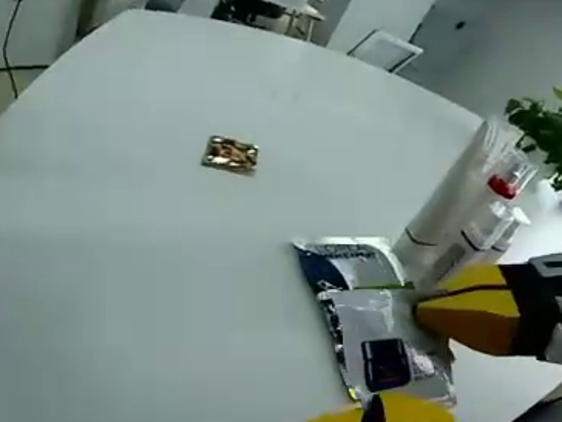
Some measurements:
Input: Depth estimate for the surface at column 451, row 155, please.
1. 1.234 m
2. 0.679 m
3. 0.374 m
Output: 2
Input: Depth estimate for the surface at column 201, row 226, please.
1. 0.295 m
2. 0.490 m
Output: 1
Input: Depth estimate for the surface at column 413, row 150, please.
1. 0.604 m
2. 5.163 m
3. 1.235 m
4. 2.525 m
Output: 1
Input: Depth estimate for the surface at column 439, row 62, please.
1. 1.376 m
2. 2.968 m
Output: 2
